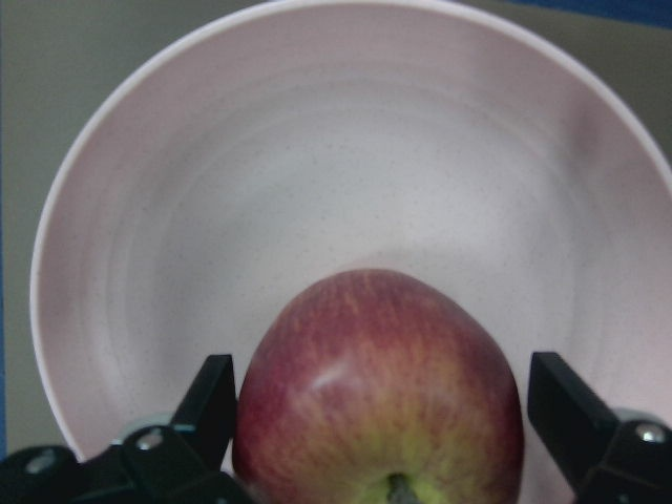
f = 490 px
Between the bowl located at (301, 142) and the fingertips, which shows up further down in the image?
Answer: The fingertips.
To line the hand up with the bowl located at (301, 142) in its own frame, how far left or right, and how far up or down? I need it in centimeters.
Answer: Left 2.5 centimeters and up 7.2 centimeters.
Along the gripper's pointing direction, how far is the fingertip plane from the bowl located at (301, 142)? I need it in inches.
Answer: 0.3 inches.
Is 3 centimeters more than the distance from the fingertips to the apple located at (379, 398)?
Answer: No.
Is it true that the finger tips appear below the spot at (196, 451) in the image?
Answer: No.
